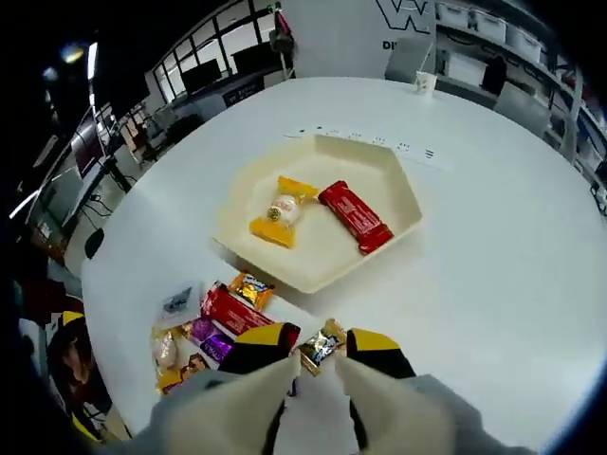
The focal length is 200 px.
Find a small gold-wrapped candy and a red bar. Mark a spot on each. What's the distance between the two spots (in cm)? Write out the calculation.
Small gold-wrapped candy: at (321, 345), depth: about 13.2 cm
Red bar: at (356, 216), depth: about 18.0 cm
Offset across the image: about 10.4 cm
Depth offset = 18.0 - 13.2 = 4.8 cm
Total distance = sqrt(offset across the image^2 + depth offset^2) = sqrt(10.4^2 + 4.8^2) = 11.5 cm
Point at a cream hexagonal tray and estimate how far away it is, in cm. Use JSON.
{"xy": [389, 179], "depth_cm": 21.5}
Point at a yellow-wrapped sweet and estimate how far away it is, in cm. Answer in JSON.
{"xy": [282, 211], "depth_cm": 19.1}
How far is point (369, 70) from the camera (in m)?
1.60
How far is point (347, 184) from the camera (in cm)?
22.7
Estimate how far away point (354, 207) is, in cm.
18.6
